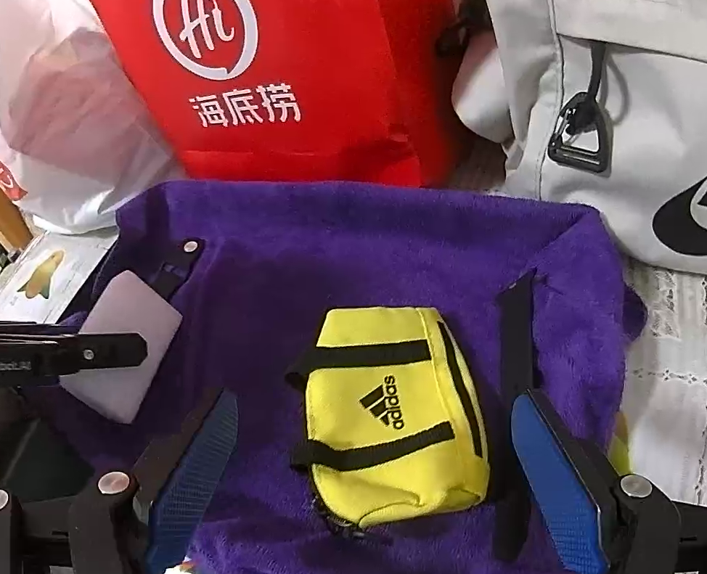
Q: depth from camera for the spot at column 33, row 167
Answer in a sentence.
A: In this image, the depth of the spot at column 33, row 167 is roughly 0.305 m.
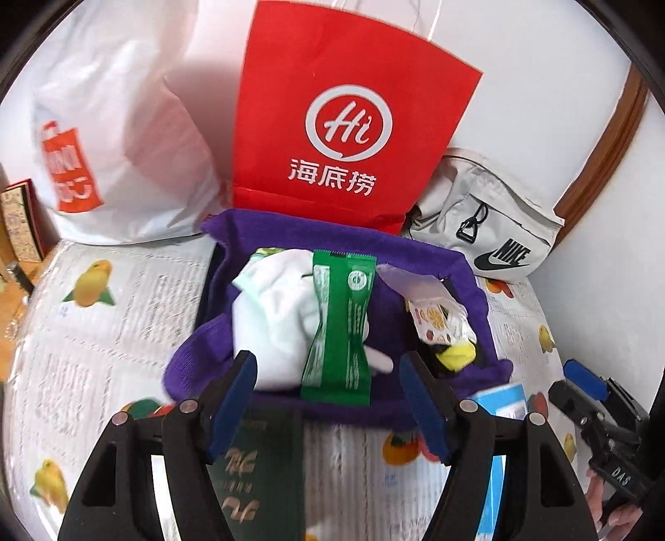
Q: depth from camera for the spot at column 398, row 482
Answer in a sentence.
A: In this image, the depth of the spot at column 398, row 482 is roughly 0.185 m.
